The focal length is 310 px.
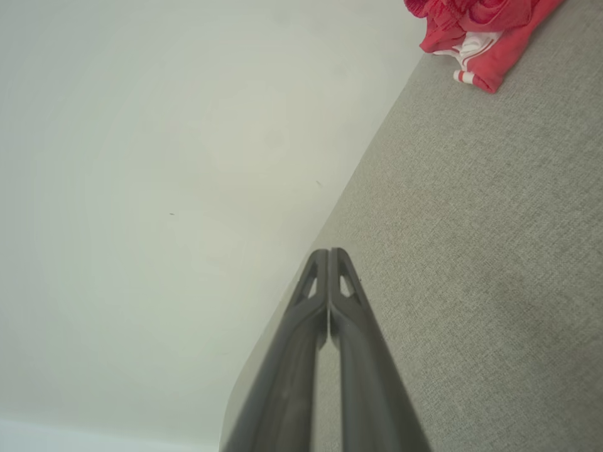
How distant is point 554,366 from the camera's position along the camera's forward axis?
11.8 cm

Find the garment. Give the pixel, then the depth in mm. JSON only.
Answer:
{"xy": [481, 34], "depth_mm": 216}

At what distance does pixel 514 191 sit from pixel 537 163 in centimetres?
2.0

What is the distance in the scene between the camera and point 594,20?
0.533ft

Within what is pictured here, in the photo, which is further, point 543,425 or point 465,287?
point 465,287

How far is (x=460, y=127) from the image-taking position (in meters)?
0.248

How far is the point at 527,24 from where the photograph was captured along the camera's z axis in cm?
19.5

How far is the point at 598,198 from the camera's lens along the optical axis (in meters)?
0.127

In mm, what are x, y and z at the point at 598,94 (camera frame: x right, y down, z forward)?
(156, -71, 145)

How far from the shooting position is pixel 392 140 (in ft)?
1.227

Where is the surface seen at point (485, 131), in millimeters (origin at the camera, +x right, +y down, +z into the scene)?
(134, -70, 215)

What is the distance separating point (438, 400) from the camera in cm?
16.5

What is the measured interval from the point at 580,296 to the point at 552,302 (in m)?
0.012

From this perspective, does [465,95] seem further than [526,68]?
Yes

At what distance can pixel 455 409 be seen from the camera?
0.503 ft

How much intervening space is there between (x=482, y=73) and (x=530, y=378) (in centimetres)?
20.4

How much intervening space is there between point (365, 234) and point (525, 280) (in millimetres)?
202

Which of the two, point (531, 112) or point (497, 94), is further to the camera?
point (497, 94)
